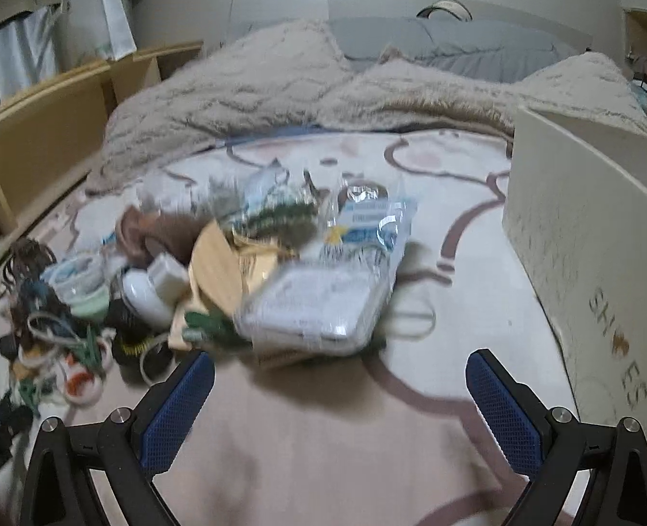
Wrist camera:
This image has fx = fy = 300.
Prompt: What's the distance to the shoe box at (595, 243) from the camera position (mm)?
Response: 103 mm.

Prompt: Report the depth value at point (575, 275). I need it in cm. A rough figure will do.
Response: 12 cm.

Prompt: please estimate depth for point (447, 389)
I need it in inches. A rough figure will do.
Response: 5 in.

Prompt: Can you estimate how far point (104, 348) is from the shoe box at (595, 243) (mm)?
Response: 333 mm.

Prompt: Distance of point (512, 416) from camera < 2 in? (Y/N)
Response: N.

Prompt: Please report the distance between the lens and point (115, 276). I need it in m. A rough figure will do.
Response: 0.21 m.

